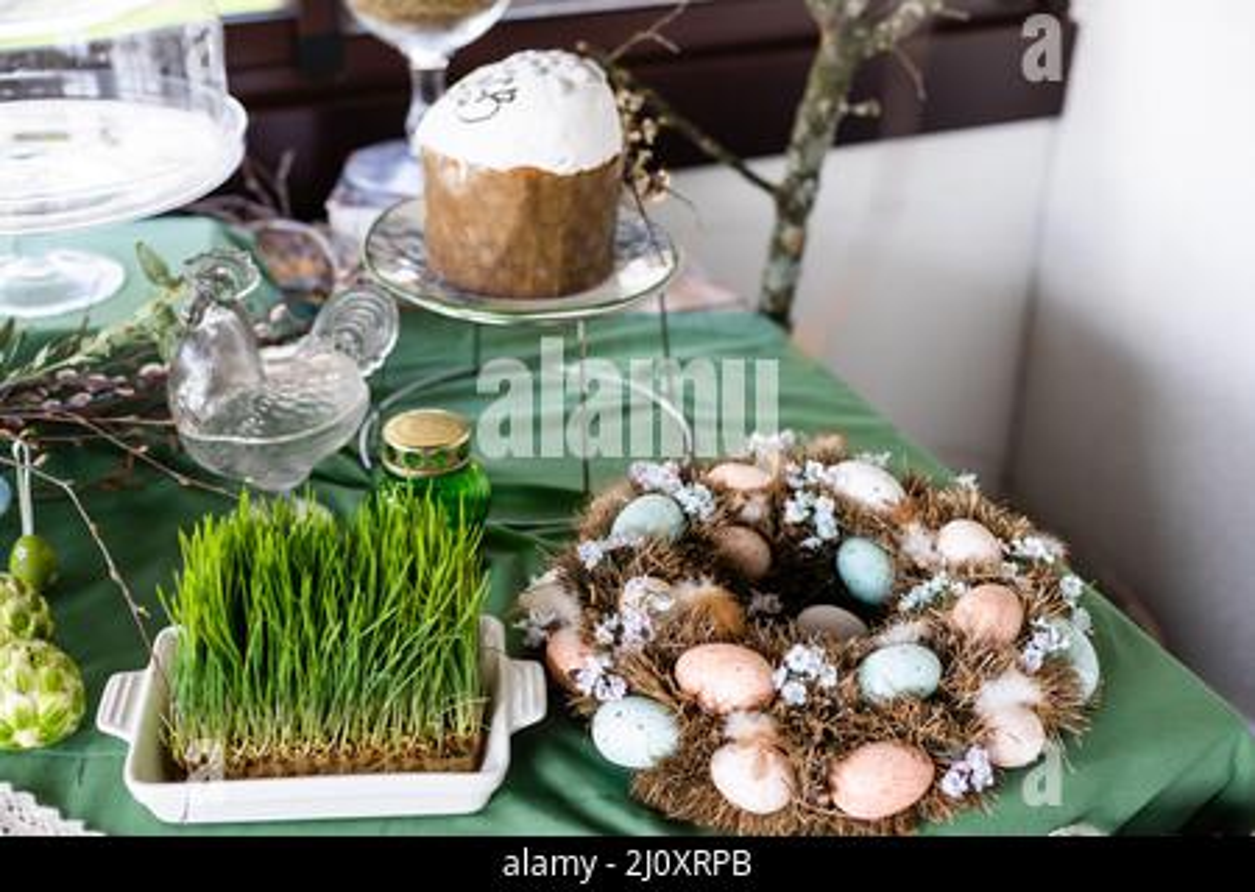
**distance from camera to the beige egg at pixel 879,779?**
1.30 m, roughly.

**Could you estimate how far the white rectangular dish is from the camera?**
Its depth is about 1.32 m.

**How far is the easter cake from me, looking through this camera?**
It's 1.51 m away.

